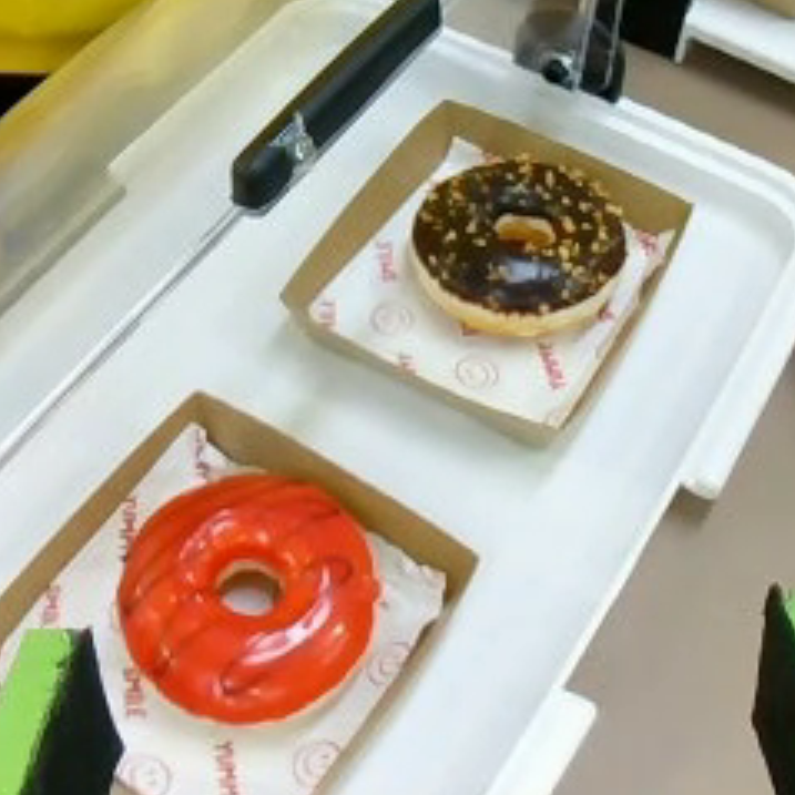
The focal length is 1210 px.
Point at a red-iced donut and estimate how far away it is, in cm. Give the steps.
Location: (224, 663)
Opposite edges: (123, 630), (371, 568)
Size in the image = sqrt((371 - 123)**2 + (630 - 568)**2) = 256 px
Real size ~ 8.9 cm
Depth = focal length * real size / size in the image = 1210 * 8.9 / 256 = 42.1 cm
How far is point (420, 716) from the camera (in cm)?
40.6
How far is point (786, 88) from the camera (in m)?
0.620
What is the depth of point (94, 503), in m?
0.434
